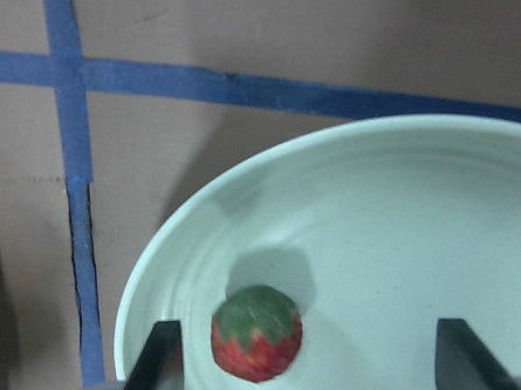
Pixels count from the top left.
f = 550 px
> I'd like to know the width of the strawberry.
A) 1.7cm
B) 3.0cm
B
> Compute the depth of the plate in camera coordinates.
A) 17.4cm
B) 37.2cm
A
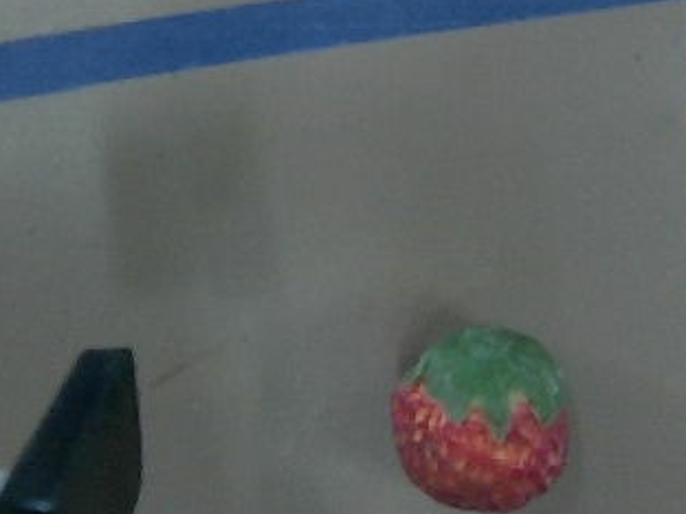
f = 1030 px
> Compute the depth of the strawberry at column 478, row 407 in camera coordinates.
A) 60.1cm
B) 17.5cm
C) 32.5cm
B
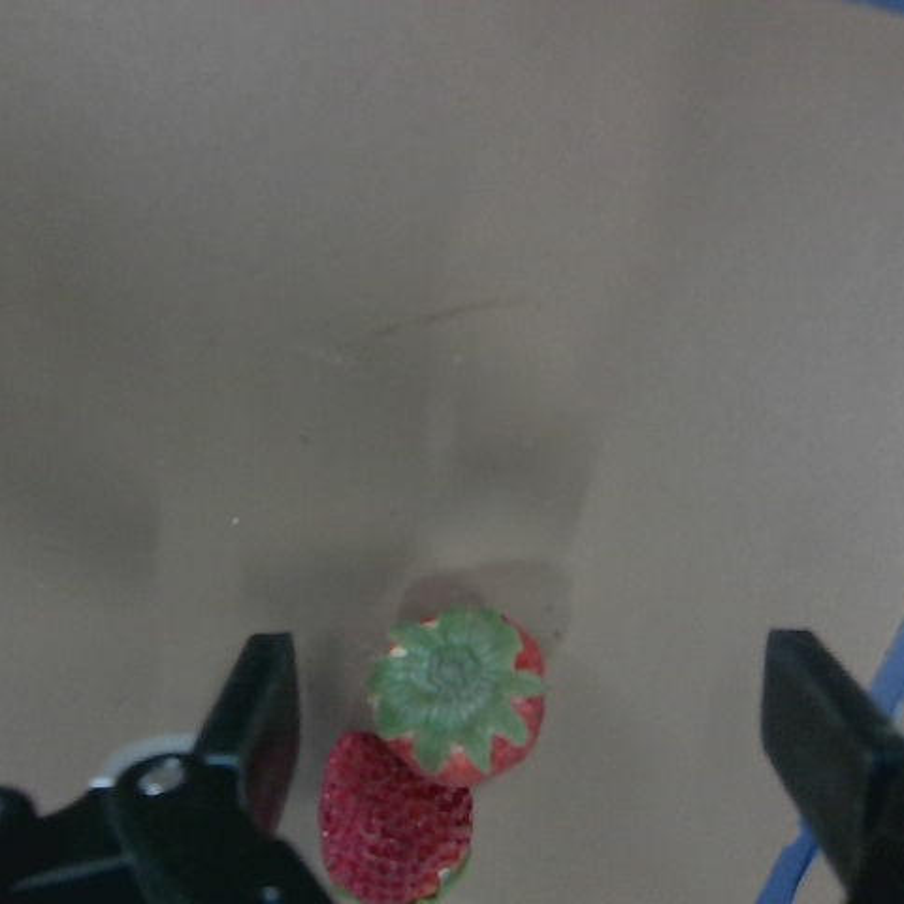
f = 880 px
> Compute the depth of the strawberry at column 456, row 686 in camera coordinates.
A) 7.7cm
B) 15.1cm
B
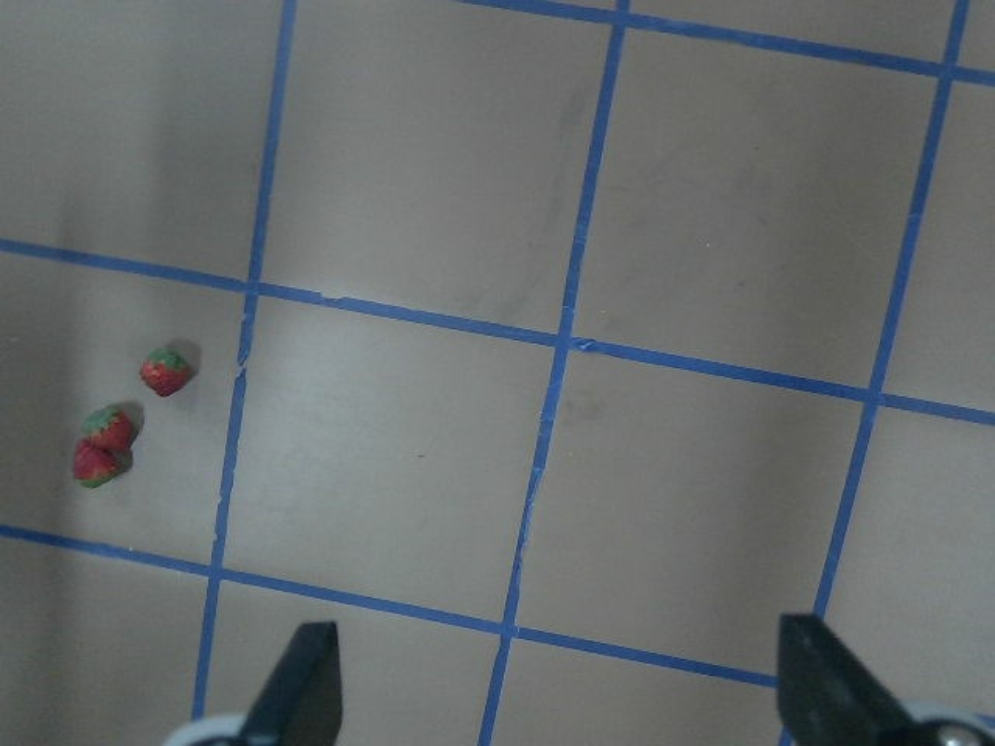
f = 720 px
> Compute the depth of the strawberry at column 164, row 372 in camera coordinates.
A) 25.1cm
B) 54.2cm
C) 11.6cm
B
